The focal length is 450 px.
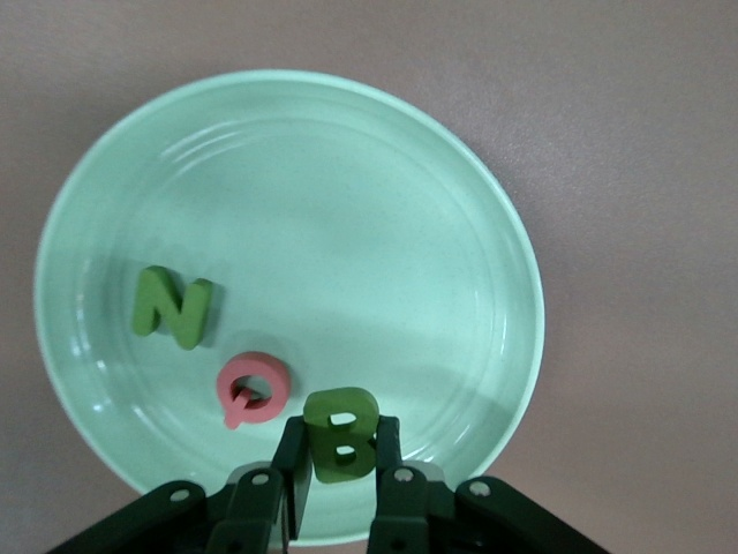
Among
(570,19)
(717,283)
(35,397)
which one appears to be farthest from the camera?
(35,397)

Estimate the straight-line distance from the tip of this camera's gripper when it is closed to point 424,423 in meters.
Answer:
0.055

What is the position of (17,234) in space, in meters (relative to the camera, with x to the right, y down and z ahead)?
(-0.153, -0.019, 0.192)

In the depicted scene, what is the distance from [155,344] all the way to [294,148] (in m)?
0.106

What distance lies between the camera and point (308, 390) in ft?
0.669

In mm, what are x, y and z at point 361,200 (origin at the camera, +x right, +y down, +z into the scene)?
(-4, -32, 181)

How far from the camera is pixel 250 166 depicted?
0.177 m

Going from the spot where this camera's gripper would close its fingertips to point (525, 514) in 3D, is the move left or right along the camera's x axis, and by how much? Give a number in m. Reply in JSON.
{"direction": "right", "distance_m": 0.045}

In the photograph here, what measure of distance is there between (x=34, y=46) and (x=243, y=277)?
4.69 inches

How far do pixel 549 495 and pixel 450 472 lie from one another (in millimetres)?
63

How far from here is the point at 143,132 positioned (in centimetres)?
15.6

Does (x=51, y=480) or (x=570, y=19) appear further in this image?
(x=51, y=480)

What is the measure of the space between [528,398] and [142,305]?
16.4 centimetres

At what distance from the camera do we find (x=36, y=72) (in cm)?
17.4

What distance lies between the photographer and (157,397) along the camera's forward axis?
0.663ft

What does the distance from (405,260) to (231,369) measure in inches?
3.53

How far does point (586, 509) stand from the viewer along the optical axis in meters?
0.221

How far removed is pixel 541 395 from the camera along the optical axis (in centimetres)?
20.6

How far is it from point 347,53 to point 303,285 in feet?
0.307

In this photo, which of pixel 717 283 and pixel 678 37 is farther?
pixel 717 283

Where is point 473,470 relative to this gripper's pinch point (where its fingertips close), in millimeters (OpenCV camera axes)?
(54, 21, 24)

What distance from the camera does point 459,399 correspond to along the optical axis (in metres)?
0.200

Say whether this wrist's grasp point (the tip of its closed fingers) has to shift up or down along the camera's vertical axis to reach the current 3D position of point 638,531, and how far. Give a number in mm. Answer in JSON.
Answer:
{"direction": "down", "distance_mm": 68}

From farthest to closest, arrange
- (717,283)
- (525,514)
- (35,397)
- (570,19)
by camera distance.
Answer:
1. (35,397)
2. (717,283)
3. (570,19)
4. (525,514)

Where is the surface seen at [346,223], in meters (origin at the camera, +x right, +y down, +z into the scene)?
(-0.010, -0.023, 0.184)

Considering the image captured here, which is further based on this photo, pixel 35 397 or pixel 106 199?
pixel 35 397

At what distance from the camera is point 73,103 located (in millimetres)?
177
